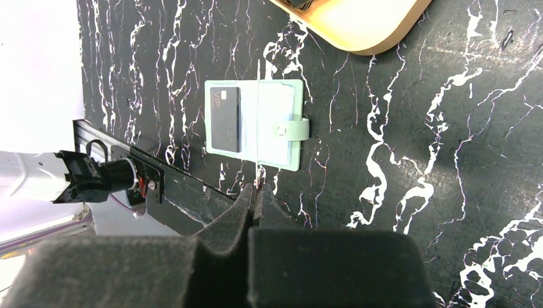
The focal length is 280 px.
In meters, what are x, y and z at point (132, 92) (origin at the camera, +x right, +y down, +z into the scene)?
(-0.269, -0.124, 0.533)

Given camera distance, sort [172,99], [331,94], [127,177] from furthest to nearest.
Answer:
[127,177], [172,99], [331,94]

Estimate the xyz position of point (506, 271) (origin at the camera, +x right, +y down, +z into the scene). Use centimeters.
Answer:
(19.0, 9.3, 22.3)

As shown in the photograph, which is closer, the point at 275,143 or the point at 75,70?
the point at 275,143

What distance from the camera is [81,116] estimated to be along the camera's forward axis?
727 mm

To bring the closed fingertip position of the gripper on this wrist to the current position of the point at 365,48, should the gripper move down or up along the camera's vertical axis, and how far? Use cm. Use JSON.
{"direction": "up", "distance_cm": 11.2}

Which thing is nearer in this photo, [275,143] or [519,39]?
[519,39]

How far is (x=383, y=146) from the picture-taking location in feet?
0.872

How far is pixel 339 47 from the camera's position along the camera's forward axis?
0.256 metres

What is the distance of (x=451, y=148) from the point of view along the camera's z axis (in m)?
0.233

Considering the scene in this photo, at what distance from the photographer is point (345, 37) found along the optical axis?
27.1 centimetres

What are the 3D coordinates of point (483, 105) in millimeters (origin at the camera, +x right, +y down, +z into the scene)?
(166, -40, 215)

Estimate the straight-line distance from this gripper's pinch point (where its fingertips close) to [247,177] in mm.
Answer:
235

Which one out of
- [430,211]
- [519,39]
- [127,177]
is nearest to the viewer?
[519,39]

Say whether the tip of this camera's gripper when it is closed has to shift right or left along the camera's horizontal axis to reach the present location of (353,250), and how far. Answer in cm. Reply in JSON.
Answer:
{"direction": "right", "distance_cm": 1.7}

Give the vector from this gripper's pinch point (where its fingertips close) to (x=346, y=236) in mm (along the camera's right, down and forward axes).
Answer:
(17, -8, -116)

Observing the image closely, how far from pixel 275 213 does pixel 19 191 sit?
1.518ft

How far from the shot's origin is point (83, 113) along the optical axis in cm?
72.2

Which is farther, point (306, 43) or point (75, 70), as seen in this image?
point (75, 70)

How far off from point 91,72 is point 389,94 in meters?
0.657

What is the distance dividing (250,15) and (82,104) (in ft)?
1.962

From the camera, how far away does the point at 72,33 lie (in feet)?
2.150

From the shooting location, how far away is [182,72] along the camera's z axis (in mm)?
432

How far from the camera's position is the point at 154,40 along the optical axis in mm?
464

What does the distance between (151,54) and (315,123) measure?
0.336 metres

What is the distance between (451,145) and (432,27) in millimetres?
99

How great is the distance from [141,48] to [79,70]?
0.299 m
